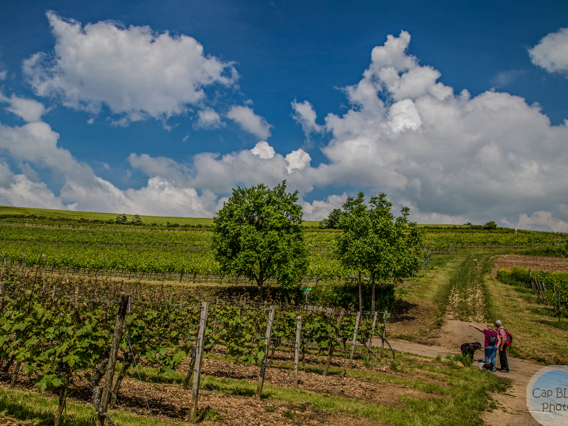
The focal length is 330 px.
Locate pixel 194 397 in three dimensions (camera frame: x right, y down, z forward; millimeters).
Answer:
(-1527, 3142, 5584)

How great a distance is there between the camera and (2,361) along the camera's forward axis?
23.1 ft

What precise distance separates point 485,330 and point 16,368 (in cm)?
1409

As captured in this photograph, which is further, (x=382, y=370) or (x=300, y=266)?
(x=300, y=266)

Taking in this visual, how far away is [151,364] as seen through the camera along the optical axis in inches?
228

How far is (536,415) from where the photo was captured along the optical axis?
7.51 m

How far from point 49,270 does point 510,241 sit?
63794 millimetres

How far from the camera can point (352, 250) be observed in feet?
64.2

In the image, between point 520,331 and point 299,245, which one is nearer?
point 520,331

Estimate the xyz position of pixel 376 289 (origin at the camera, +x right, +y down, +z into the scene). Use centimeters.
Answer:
(677, 563, 2450)

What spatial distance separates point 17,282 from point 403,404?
22950mm

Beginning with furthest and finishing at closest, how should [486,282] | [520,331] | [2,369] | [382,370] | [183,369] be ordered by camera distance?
[486,282]
[520,331]
[382,370]
[183,369]
[2,369]

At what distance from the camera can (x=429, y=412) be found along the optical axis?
7149mm

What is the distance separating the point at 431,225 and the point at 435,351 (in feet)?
228

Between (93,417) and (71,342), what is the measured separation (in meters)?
1.44

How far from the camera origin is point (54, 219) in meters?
72.6

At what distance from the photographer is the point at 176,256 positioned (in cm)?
3536

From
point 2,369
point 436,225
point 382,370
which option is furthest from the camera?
point 436,225

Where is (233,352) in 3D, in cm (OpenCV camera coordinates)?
(-126, 348, 816)

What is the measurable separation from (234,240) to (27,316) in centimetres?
1856

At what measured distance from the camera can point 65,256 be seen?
3424cm

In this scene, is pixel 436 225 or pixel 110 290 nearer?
pixel 110 290

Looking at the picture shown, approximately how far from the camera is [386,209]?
2097 centimetres
